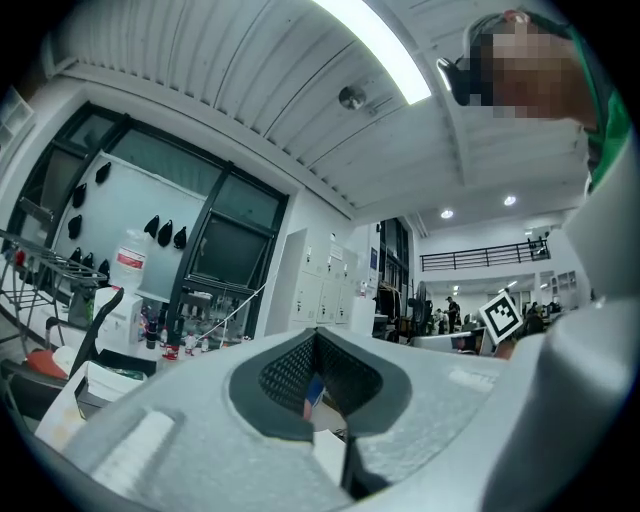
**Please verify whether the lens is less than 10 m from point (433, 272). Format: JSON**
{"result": true}

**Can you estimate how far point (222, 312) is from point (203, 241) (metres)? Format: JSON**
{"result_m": 0.90}

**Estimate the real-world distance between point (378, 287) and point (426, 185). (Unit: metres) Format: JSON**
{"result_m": 2.34}

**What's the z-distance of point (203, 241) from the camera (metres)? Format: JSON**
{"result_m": 1.57}

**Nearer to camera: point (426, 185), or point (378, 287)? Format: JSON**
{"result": "point (426, 185)"}

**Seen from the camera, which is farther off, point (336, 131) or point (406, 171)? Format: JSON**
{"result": "point (406, 171)"}

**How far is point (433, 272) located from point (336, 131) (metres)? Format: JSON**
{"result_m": 7.07}

